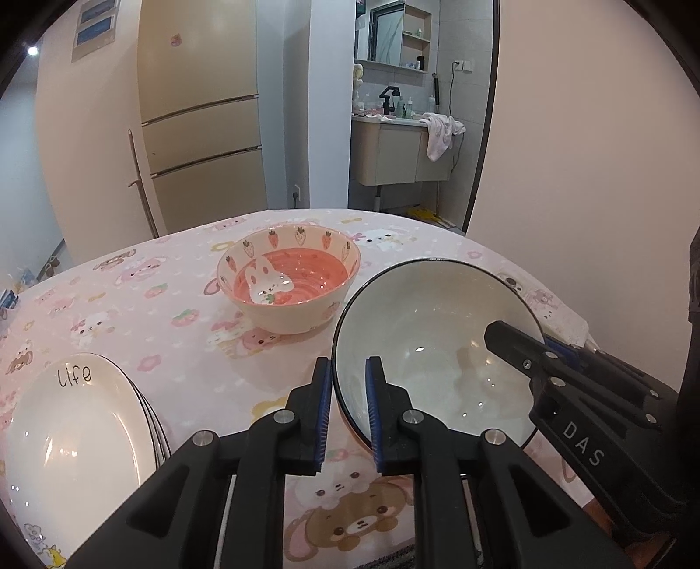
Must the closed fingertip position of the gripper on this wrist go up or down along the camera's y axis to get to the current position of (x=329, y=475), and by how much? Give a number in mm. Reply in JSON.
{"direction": "down", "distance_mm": 77}

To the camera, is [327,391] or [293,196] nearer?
[327,391]

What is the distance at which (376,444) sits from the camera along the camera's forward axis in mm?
69

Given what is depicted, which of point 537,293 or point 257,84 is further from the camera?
point 257,84

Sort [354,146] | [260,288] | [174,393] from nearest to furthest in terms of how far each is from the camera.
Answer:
[174,393] → [260,288] → [354,146]

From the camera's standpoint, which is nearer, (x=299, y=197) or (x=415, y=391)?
(x=415, y=391)

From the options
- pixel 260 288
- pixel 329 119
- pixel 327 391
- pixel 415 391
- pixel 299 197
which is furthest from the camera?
pixel 299 197

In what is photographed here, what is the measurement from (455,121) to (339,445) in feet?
5.999

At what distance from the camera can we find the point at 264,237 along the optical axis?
0.822ft

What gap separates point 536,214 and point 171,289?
568 millimetres

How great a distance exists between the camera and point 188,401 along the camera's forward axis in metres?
0.169

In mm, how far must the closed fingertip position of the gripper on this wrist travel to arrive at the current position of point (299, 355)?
92

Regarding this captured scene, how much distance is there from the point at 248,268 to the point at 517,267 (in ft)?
1.136

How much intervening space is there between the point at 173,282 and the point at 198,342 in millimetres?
116

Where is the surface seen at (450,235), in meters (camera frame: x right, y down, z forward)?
(0.156, -0.093, 0.388)

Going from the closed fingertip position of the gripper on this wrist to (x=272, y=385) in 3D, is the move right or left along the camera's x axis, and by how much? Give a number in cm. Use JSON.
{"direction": "left", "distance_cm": 5.8}

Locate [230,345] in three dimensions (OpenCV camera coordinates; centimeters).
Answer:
(-10.3, 4.4, 21.4)

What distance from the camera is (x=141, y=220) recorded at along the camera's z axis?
1.123 meters

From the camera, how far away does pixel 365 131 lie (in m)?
1.272

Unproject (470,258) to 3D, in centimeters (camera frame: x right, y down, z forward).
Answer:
(16.4, -5.0, 33.7)

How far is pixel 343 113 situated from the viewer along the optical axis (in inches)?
44.50

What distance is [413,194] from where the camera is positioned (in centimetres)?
218.1

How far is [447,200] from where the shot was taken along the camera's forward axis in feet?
6.538

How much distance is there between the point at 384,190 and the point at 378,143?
0.723m

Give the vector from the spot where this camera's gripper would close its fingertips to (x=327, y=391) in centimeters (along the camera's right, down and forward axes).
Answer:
(-0.8, 0.1, -3.5)

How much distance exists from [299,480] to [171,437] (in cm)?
9.9

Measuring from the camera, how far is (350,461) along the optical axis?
0.483ft
